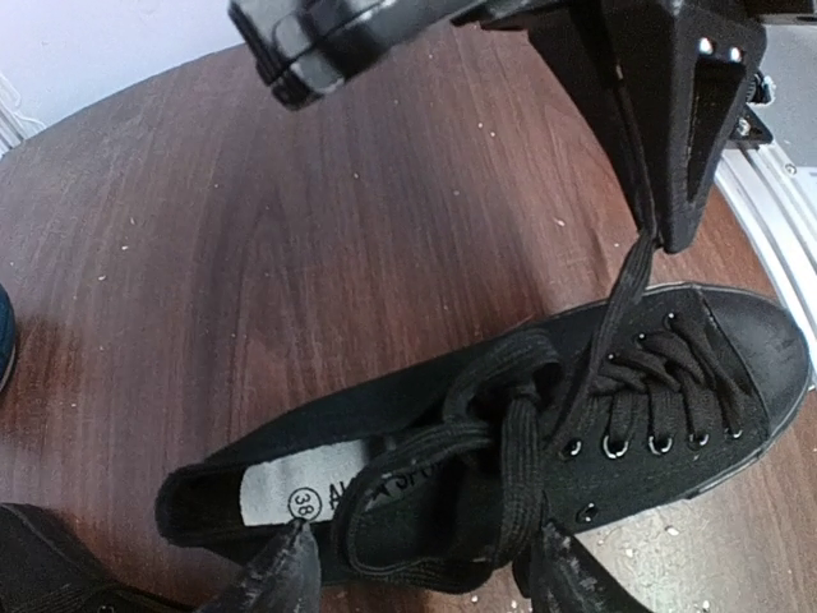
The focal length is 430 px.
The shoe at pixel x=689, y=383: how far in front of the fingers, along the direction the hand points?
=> 0.040 m ahead.
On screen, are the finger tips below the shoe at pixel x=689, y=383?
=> Yes.
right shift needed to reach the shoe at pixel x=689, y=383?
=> Yes.
